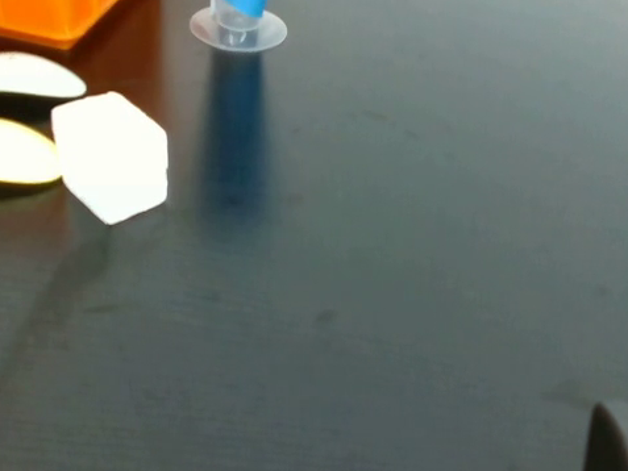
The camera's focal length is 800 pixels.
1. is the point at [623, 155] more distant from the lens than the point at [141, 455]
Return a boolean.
True
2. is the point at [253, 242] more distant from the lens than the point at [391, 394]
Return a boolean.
True
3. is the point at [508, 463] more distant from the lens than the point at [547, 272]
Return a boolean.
False
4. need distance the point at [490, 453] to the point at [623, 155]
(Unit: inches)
8.8
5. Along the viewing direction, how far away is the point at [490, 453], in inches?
10.8
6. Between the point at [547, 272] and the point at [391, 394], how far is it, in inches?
4.1
